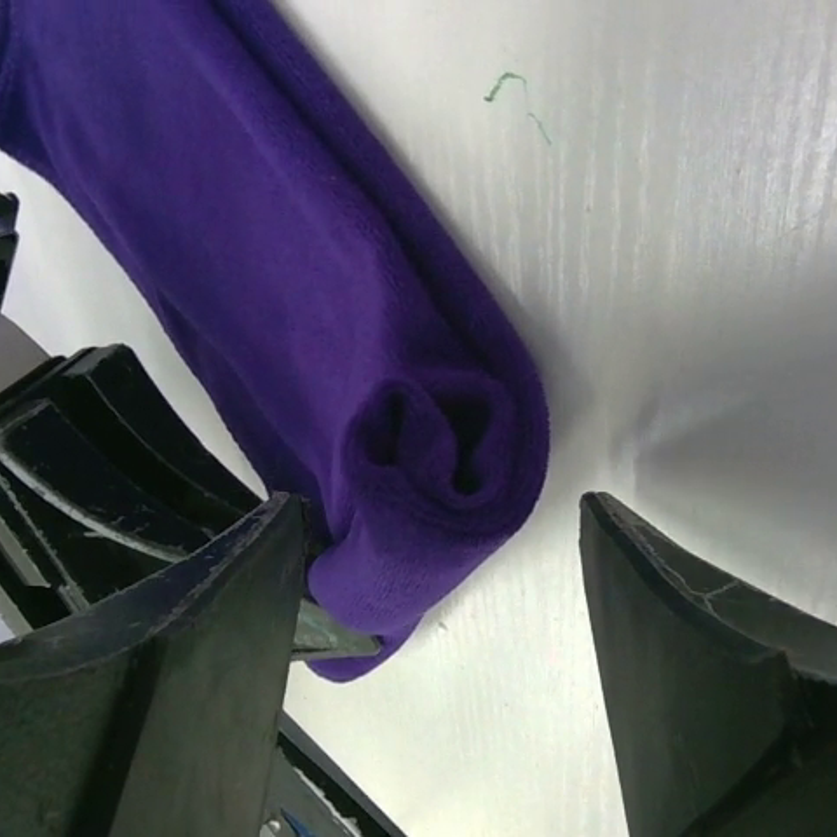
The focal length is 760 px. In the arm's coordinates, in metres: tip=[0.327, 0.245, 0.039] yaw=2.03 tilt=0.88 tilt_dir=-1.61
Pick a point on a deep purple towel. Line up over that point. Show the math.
Deep purple towel: at (166, 103)
Spot straight below the gripper: (529, 457)
Error right in the picture ≈ -0.144 m
Error up in the picture ≈ 0.061 m
Picture right, in the arm's axes = (cos(yaw), sin(yaw)) = (cos(2.03), sin(2.03)) = (-0.443, 0.896)
Picture up, in the arm's axes = (-sin(yaw), cos(yaw)) = (-0.896, -0.443)
Move = error right × picture right + error up × picture up = -0.144 × (-0.443, 0.896) + 0.061 × (-0.896, -0.443) = (0.009, -0.156) m
New position = tip + move = (0.327, 0.245) + (0.009, -0.156) = (0.336, 0.089) m
Distance to move = √(0.009² + (-0.156)²) = 0.156 m
Lined up to begin with (within 0.02 m)? 0.156 ≥ 0.02, so no
